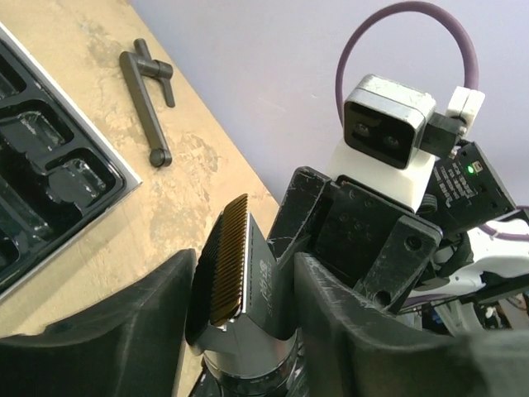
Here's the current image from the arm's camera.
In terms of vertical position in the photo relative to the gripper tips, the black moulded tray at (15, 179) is further up.
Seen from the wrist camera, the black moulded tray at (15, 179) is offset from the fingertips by 21 centimetres left.
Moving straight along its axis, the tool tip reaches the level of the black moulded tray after 14 centimetres.
